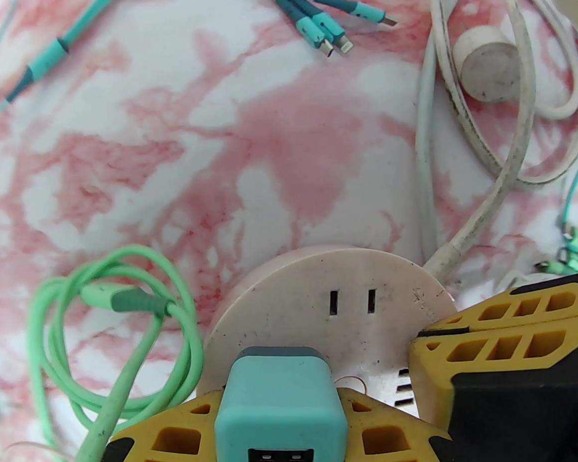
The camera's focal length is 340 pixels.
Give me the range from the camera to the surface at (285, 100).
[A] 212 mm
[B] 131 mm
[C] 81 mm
[B] 131 mm
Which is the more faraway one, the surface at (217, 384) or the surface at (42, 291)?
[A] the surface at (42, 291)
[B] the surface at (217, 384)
[A] the surface at (42, 291)
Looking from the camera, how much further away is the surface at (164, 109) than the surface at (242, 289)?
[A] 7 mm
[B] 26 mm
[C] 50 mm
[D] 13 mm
[B] 26 mm
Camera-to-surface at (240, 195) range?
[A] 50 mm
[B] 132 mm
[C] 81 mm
[B] 132 mm
